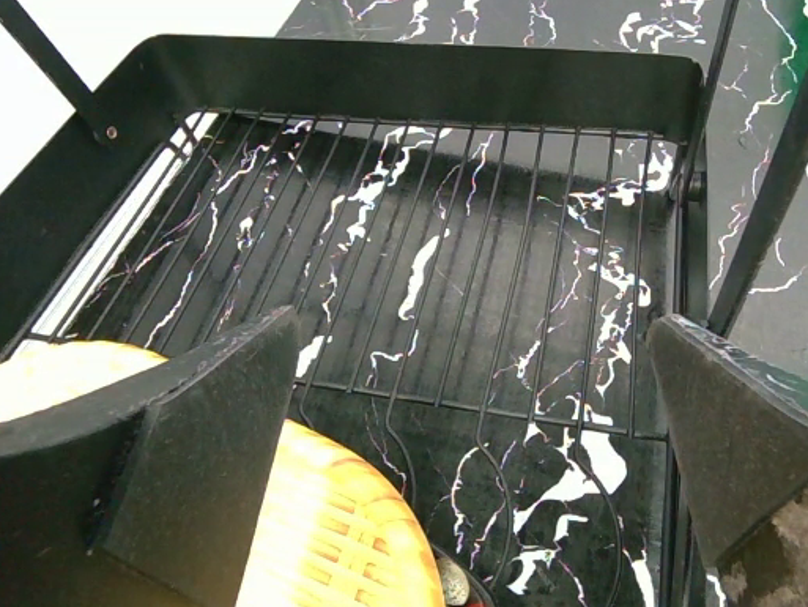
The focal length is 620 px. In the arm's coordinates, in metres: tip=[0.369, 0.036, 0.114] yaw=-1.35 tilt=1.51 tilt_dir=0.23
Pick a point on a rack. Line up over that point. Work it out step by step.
Rack: pixel (226, 101)
Going straight down, the gripper lands at: (490, 468)
Gap right in the image ≈ -0.149 m
Gap up in the image ≈ 0.196 m
Image right, in the arm's axes = (cos(yaw), sin(yaw)) = (cos(-1.35), sin(-1.35)) = (0.219, -0.976)
Image up, in the arm's axes = (-sin(yaw), cos(yaw)) = (0.976, 0.219)
Move = gap right × image right + gap up × image up = -0.149 × (0.219, -0.976) + 0.196 × (0.976, 0.219) = (0.159, 0.188) m
Goal = tip + move = (0.369, 0.036) + (0.159, 0.188) = (0.528, 0.224) m
Length of the move = √(0.159² + 0.188²) = 0.246 m
Already lined up (within 0.02 m)? 0.246 ≥ 0.02, so no
